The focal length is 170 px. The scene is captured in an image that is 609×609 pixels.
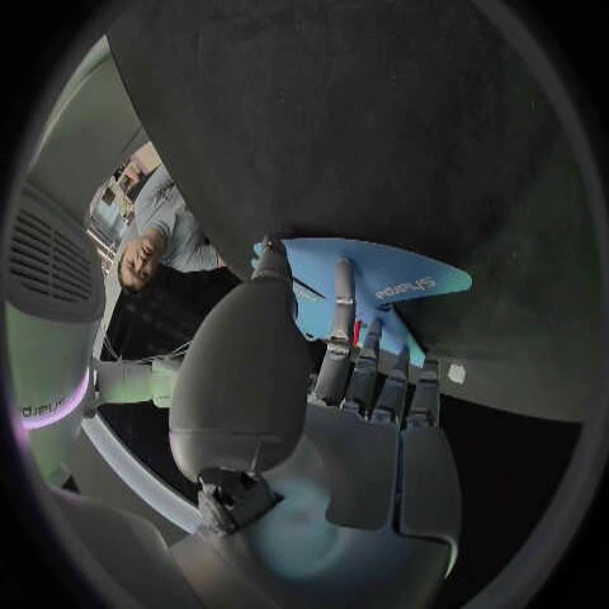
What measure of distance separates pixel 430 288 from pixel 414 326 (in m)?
0.07

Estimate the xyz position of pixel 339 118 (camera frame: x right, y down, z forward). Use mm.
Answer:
(14, -61, 54)

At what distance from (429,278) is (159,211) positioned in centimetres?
99.3

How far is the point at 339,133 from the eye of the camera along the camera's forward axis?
6.0 cm

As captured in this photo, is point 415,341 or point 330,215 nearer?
point 330,215

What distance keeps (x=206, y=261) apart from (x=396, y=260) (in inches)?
36.59

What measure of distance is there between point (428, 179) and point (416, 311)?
98 millimetres

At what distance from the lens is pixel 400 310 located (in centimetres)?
14.0

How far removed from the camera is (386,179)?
65mm

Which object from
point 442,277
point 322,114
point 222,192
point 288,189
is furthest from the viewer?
point 222,192

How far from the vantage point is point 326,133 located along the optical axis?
0.06 m

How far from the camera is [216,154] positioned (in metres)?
0.11

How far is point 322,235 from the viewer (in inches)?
4.97

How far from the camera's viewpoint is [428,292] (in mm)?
97

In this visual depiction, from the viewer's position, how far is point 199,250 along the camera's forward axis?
0.78 m

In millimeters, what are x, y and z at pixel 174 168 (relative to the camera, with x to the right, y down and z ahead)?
(-173, -143, 160)

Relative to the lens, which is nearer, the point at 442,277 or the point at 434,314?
the point at 442,277

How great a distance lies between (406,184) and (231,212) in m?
0.19

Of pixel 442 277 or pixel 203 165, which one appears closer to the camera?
pixel 442 277

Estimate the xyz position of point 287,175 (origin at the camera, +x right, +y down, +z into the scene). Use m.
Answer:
(-0.012, -0.064, 0.096)

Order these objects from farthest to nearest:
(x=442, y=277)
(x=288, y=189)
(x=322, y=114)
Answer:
(x=288, y=189) → (x=442, y=277) → (x=322, y=114)

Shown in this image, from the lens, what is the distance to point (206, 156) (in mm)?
118

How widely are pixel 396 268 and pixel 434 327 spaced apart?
0.07 m
